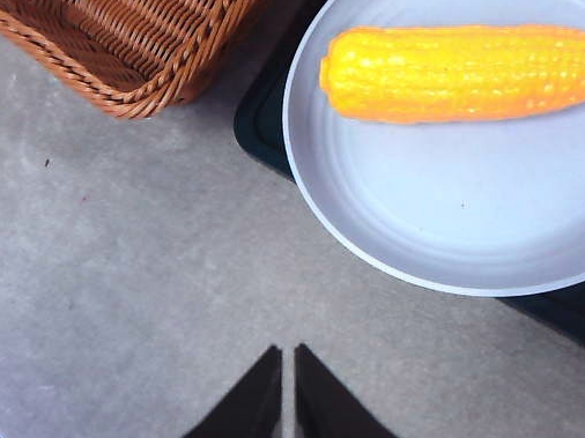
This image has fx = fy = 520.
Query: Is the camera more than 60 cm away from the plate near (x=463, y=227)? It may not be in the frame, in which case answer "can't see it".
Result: no
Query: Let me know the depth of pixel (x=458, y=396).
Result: 25.2 cm
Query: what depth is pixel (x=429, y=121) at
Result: 27.9 cm
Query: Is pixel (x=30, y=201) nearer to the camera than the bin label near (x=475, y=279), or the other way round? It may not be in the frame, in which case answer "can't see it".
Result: can't see it
